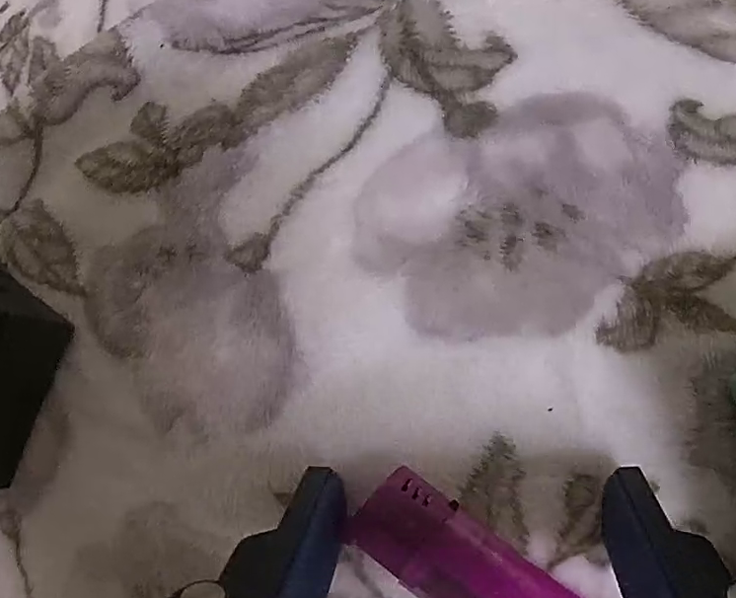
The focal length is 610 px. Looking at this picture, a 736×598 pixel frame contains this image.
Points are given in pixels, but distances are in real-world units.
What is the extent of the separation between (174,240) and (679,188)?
12.1cm

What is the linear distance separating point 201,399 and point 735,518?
122mm

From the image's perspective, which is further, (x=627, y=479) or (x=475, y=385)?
(x=475, y=385)

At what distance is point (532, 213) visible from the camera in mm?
130

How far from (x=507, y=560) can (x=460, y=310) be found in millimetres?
53

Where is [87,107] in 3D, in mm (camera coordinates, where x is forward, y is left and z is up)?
(160, 85, 56)

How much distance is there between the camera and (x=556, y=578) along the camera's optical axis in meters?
0.112

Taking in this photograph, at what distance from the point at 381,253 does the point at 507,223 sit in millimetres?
29

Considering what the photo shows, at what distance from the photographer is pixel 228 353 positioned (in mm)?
136

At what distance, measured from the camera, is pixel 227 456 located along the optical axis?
0.131m

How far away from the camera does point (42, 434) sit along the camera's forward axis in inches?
5.62

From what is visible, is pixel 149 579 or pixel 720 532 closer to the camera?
pixel 720 532

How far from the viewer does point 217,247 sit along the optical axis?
143 millimetres

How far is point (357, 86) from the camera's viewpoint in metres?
0.145

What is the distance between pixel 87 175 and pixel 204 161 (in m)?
0.038

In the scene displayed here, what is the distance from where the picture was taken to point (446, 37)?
143mm

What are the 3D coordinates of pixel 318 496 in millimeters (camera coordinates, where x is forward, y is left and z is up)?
(107, 10, -36)

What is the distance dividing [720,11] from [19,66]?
0.729 feet

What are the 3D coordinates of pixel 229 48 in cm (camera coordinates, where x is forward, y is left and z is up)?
(15.5, 4.0, 6.8)

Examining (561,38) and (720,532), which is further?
(561,38)

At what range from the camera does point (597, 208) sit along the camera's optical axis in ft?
0.417
